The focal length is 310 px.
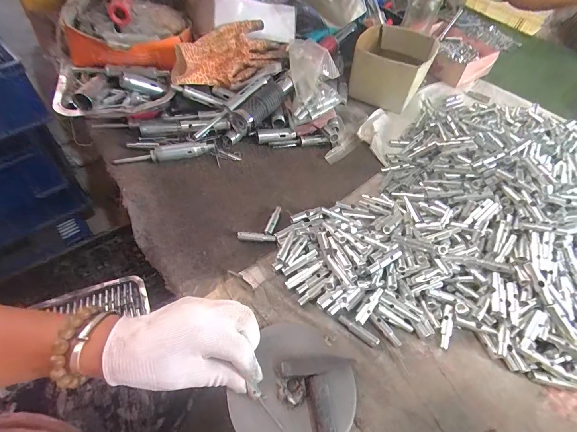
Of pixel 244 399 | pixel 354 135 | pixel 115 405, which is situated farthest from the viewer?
pixel 354 135

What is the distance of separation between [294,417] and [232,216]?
0.843 feet

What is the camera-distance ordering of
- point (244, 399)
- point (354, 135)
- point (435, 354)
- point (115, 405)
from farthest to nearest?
point (354, 135), point (115, 405), point (435, 354), point (244, 399)

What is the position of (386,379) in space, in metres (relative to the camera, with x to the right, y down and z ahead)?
(0.105, 0.176, 0.331)

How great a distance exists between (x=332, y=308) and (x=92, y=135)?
481 millimetres

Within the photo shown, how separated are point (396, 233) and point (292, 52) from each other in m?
0.383

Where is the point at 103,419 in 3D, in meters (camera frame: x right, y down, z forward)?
(-0.249, 0.274, 0.415)

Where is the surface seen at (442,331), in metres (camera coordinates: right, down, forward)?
(0.184, 0.138, 0.367)

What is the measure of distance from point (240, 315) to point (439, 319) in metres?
0.242

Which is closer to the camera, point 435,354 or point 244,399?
point 244,399

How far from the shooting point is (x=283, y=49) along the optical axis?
0.588 m

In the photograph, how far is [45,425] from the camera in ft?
1.258

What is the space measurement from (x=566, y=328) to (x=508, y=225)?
0.450 ft

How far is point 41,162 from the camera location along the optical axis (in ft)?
2.514

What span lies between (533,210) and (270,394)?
0.411 metres

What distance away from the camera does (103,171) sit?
1.216 m

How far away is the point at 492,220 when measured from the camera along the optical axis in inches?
16.98

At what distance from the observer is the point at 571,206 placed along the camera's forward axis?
42.0 cm

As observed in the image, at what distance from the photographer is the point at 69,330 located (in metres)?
0.278

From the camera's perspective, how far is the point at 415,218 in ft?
1.502

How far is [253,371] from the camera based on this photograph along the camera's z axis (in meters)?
0.292

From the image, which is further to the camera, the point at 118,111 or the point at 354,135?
the point at 354,135

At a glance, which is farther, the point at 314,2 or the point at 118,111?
the point at 314,2
